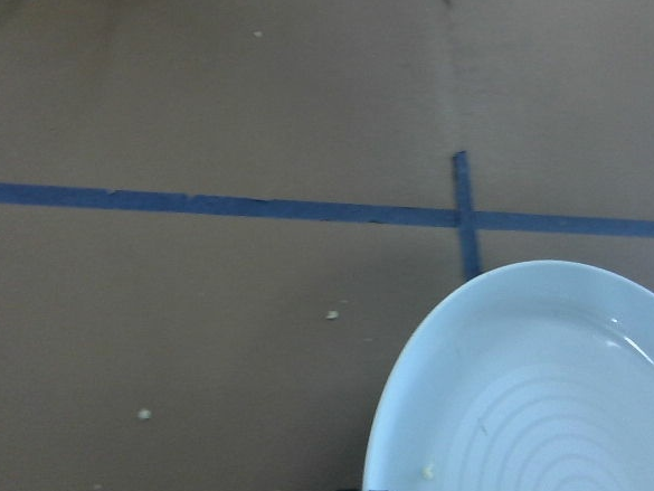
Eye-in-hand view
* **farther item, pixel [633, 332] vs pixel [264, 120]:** Pixel [264, 120]
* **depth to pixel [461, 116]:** 286 mm
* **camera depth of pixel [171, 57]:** 265 mm
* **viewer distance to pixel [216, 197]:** 239 mm
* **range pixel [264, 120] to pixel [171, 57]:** 58 mm
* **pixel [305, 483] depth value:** 198 mm
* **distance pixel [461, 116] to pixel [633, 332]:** 138 mm
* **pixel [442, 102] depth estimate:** 288 mm
